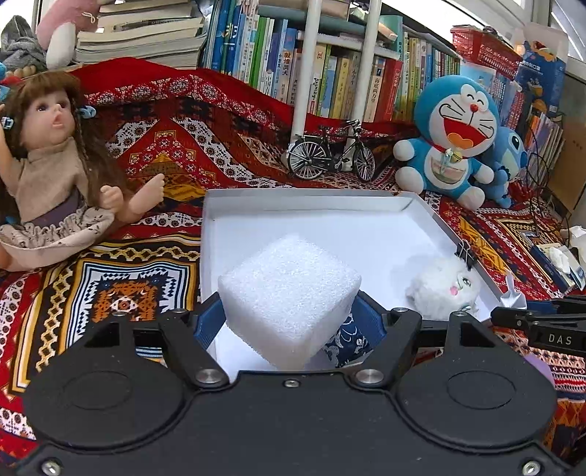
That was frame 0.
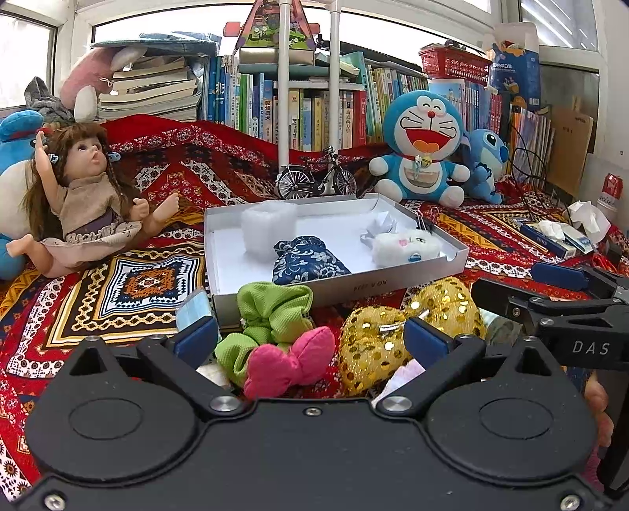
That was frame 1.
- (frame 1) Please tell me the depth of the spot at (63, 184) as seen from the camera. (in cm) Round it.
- about 30cm
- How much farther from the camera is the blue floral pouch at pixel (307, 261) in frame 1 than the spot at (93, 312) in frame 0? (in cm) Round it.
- 11cm
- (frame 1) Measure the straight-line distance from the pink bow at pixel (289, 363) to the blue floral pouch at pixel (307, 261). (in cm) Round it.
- about 13cm
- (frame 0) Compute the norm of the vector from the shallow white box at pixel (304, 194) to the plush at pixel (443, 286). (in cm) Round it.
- about 20cm
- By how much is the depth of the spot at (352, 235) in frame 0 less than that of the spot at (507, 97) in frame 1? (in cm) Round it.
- 36cm
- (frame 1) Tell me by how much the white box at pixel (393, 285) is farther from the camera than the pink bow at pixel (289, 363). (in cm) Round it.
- about 12cm
